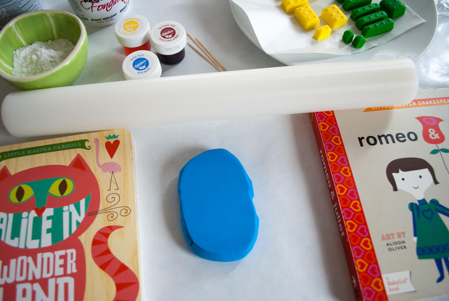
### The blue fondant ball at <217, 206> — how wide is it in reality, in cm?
6.3 centimeters

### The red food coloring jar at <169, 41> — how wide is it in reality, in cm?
4.3 centimeters

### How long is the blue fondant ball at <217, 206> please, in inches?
3.9 inches

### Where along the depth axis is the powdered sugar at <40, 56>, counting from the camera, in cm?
37.5 centimeters

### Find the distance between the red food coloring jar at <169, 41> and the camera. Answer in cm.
38.7 centimeters

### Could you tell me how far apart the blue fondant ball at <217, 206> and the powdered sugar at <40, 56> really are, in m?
0.218 meters

